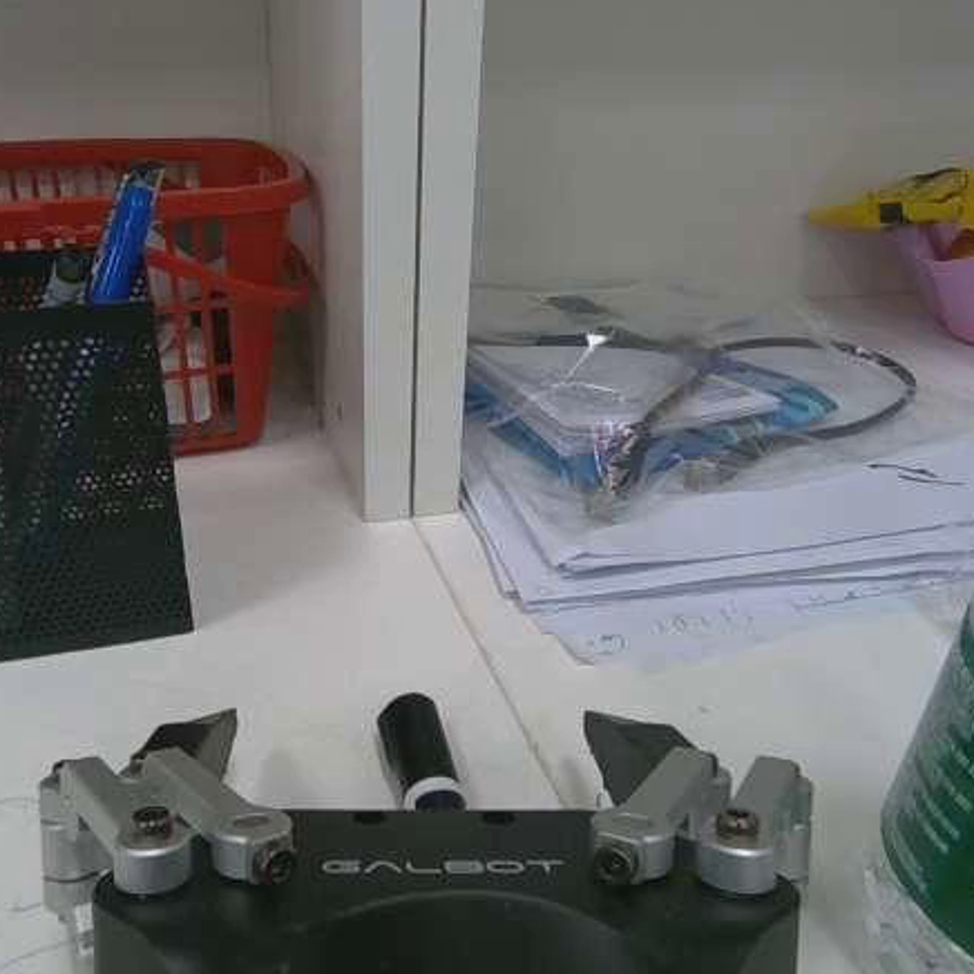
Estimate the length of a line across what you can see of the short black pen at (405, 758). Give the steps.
True span: about 1.8 cm
Opposite edges: (382, 766), (449, 746)
Span in pixels = sqrt((449 - 382)^2 + (766 - 746)^2) = 70 px
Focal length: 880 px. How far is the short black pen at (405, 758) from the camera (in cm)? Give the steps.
Distance from the camera = focal length * true span / span in pixels = 880 * 1.8 / 70 = 22.6 cm
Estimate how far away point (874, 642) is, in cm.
28.0
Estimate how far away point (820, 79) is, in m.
0.54
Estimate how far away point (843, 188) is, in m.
0.58
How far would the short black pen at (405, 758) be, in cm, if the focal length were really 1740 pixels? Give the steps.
Distance from the camera = focal length * true span / span in pixels = 1740 * 1.8 / 70 = 44.7 cm
